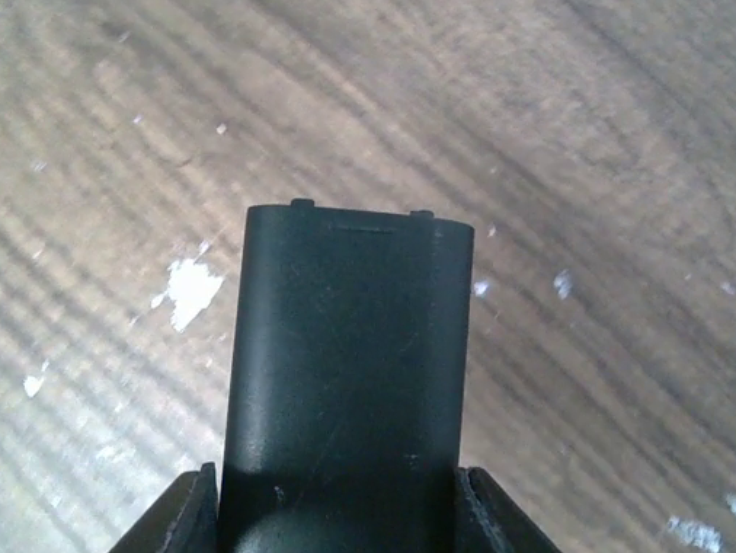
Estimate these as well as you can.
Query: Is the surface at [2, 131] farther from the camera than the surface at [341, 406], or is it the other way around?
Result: The surface at [2, 131]
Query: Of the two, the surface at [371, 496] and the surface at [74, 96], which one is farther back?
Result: The surface at [74, 96]
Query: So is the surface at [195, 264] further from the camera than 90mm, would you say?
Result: Yes
